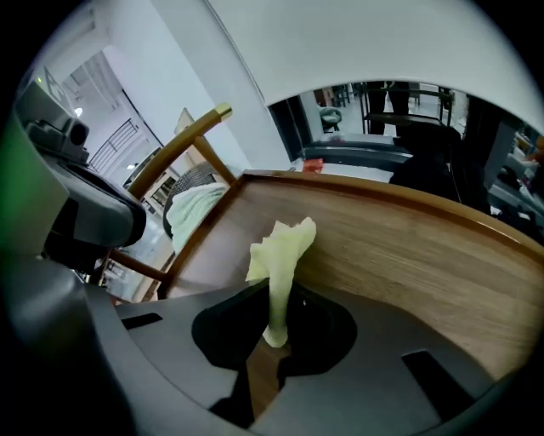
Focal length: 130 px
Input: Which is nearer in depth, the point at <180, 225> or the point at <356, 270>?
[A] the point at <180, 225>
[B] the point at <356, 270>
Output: B
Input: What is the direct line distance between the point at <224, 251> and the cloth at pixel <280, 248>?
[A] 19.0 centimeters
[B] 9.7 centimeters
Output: B
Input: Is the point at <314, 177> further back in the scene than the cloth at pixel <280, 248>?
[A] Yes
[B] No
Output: A
